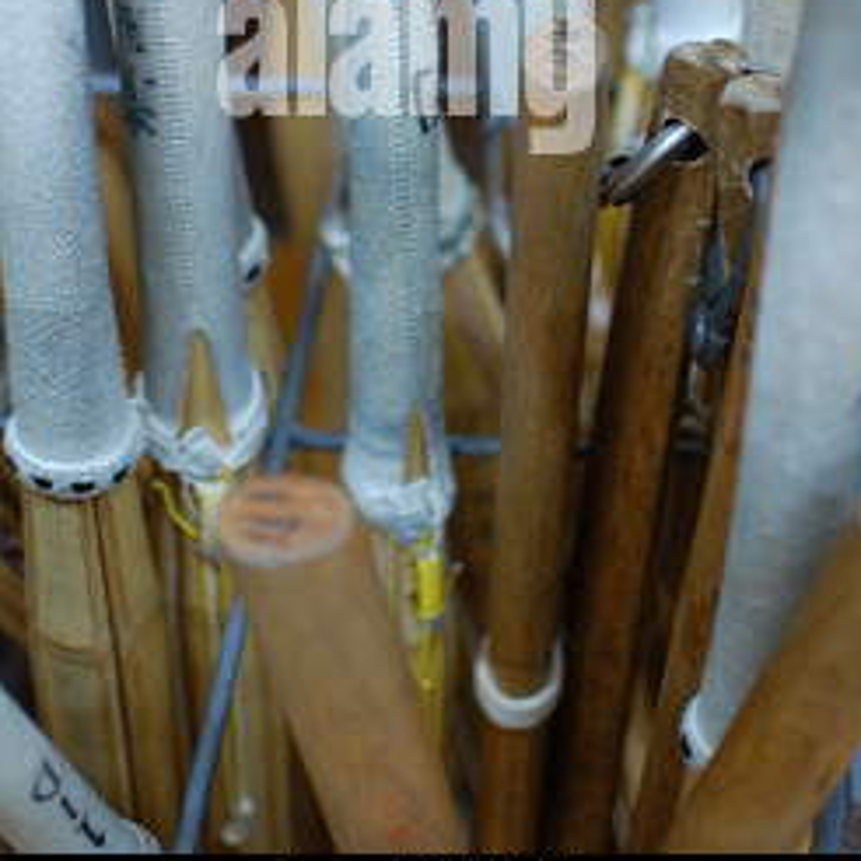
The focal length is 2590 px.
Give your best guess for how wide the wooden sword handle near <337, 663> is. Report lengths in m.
about 0.037 metres
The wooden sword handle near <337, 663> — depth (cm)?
about 69.9 centimetres
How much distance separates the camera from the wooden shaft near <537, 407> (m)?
about 0.843 metres
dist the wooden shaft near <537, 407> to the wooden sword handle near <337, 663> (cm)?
about 16.5 centimetres
